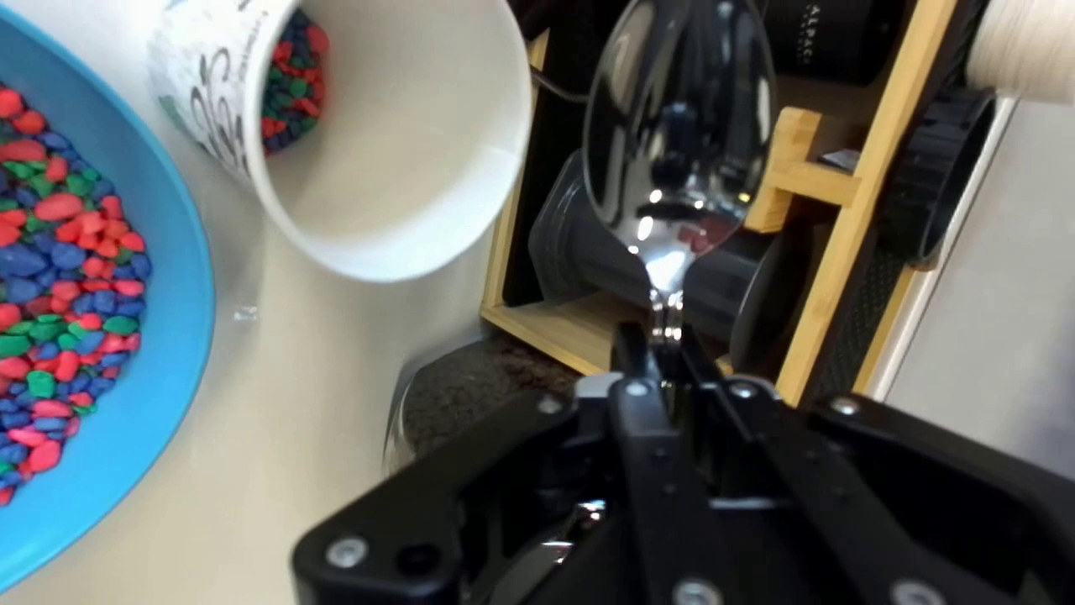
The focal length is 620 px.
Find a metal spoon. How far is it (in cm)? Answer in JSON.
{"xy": [681, 112], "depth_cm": 13.9}
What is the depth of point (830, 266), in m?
0.237
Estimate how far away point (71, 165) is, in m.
0.175
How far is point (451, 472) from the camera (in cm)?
9.9
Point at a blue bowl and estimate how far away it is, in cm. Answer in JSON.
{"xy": [65, 501], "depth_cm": 18.9}
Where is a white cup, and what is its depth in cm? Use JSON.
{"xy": [382, 192], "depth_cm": 22.3}
